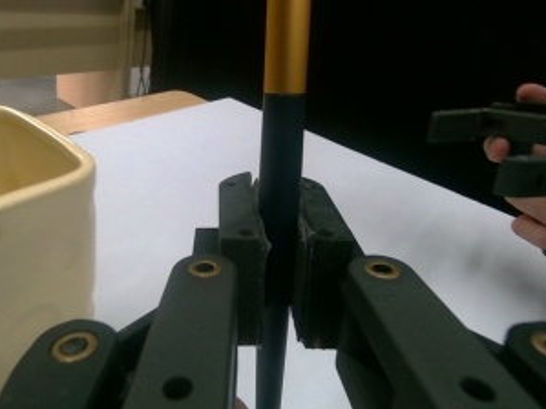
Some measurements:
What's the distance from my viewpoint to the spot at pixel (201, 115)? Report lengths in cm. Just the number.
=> 52.2
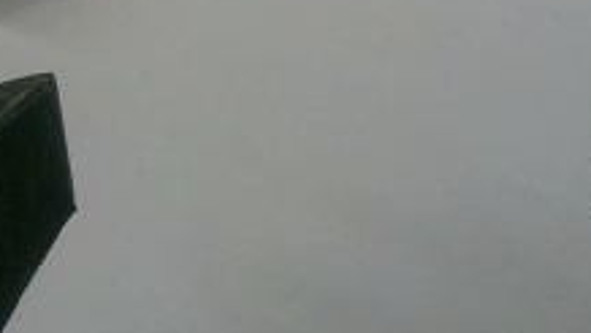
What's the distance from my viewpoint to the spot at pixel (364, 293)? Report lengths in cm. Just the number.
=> 16.5
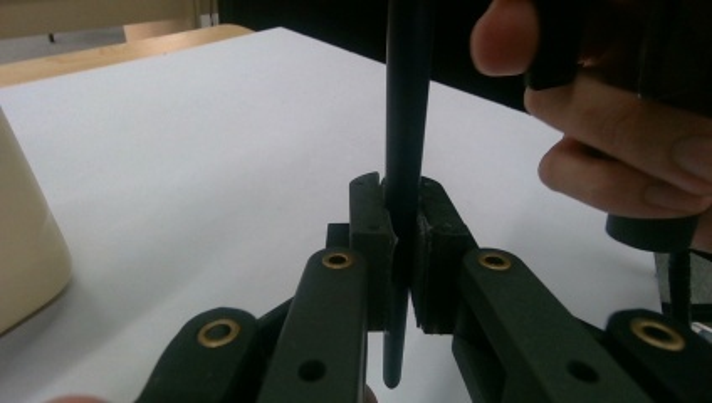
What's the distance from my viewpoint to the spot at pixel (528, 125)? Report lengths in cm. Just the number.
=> 40.3
